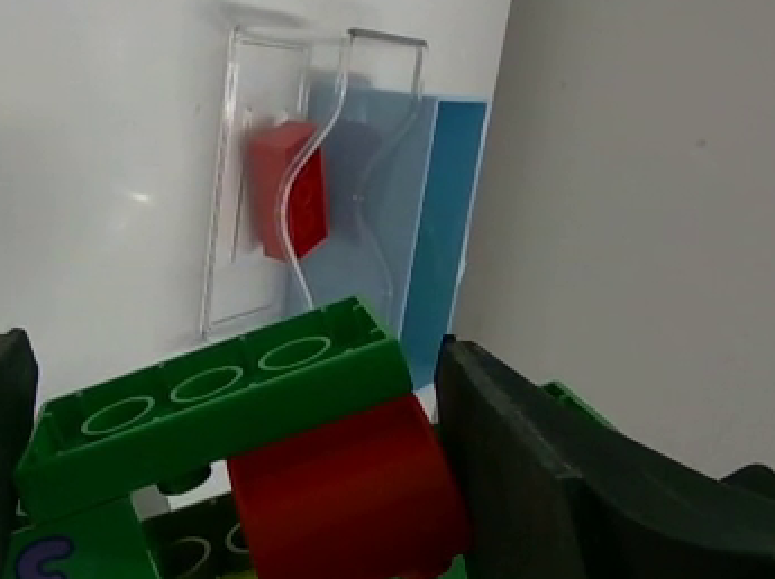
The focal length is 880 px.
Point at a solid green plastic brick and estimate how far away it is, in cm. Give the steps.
Pixel: (149, 425)
Edge pixels: (15, 475), (395, 343)
Apparent size = √((395 - 15)² + (475 - 343)²) = 402 px
Real size ≈ 6.0 cm
Depth = focal length · real size / apparent size = 880 · 6.0 / 402 = 13.1 cm
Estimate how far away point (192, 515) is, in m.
0.14
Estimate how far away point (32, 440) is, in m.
0.14
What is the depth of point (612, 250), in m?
0.71
